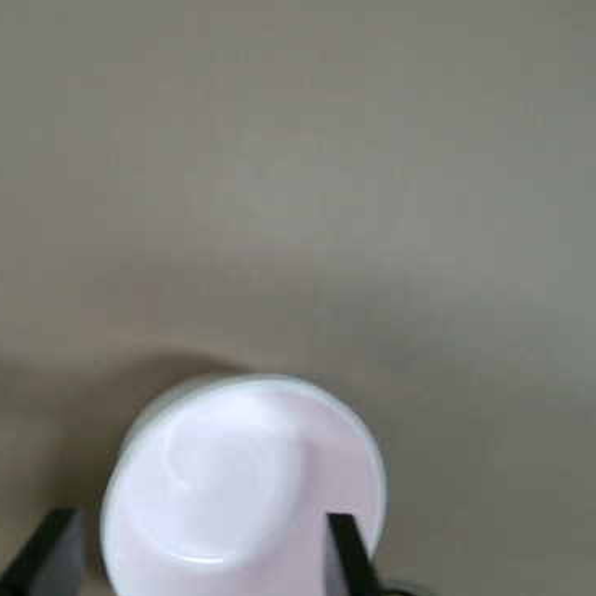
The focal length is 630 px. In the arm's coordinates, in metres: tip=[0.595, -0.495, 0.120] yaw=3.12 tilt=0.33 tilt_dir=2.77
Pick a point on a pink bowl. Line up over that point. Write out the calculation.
Pink bowl: at (236, 522)
Spot straight below the gripper: (137, 428)
Gap right in the image ≈ 0.040 m
Gap up in the image ≈ -0.047 m
Image right, in the arm's axes = (cos(yaw), sin(yaw)) = (cos(3.12), sin(3.12)) = (-1.000, 0.022)
Image up, in the arm's axes = (-sin(yaw), cos(yaw)) = (-0.022, -1.000)
Move = gap right * image right + gap up * image up = 0.040 * (-1.000, 0.022) + (-0.047) * (-0.022, -1.000) = (-0.039, 0.048) m
Goal = tip + move = (0.595, -0.495) + (-0.039, 0.048) = (0.556, -0.447) m
Length of the move = sqrt((-0.039)^2 + 0.048^2) = 0.062 m
Lined up before the move (within 0.02 m)? 0.062 >= 0.02, so no
